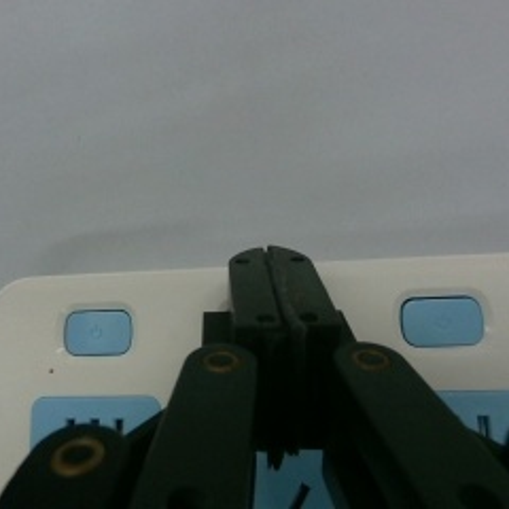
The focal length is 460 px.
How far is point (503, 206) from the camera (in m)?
0.139
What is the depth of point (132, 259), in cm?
15.1
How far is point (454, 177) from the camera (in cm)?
14.2
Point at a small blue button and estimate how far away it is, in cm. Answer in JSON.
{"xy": [98, 329], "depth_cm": 11.8}
